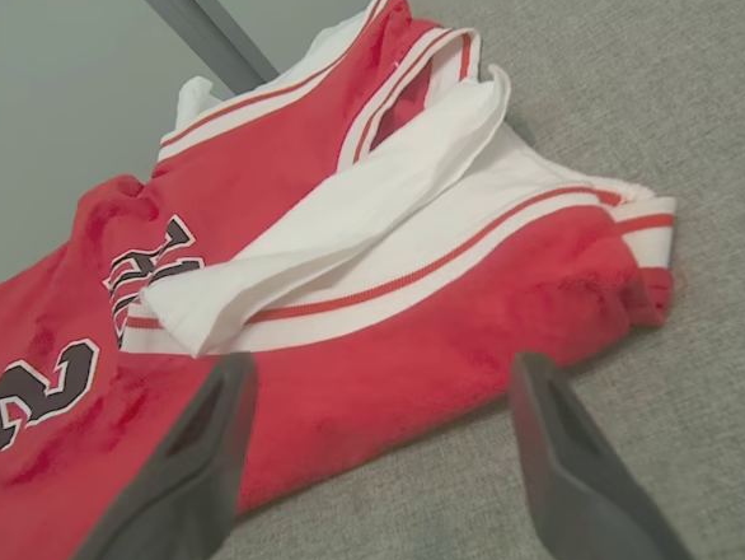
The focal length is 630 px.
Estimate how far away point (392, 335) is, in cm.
16.5
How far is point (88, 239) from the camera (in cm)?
30.8
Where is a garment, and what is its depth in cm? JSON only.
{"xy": [352, 237], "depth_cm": 18.8}
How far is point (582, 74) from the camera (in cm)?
20.6
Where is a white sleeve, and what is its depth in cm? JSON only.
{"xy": [205, 301], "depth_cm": 18.9}
